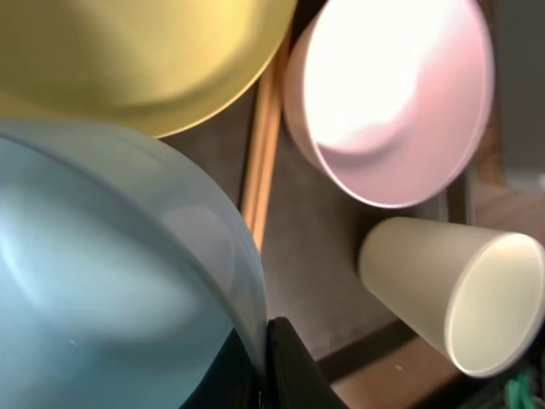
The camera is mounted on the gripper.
Please compare the small white cup at (459, 277) and the light blue bowl at (78, 278) and say which is nearer to the camera. Return JSON. -> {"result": "light blue bowl"}
From this photo, how wide is the small white cup at (459, 277)? (in centimetres) Round it. Return JSON. -> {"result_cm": 7}
I need to know which is nearer the camera, the white-pink bowl at (388, 78) or the yellow plate. Return JSON. -> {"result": "yellow plate"}
